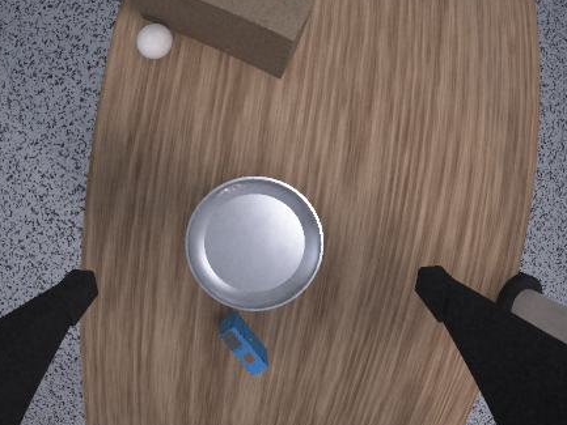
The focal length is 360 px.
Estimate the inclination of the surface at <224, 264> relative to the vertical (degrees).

90 deg

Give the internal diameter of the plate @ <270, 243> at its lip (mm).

155mm

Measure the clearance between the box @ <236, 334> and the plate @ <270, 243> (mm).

8mm

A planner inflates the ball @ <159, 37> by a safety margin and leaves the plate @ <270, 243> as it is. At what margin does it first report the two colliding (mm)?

166mm

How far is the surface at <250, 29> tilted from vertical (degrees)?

0 deg

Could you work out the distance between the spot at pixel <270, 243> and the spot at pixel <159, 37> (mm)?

271mm

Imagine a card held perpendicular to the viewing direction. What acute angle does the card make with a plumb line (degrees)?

81 deg

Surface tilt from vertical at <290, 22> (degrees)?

90 deg

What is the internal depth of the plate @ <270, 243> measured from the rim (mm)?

11mm

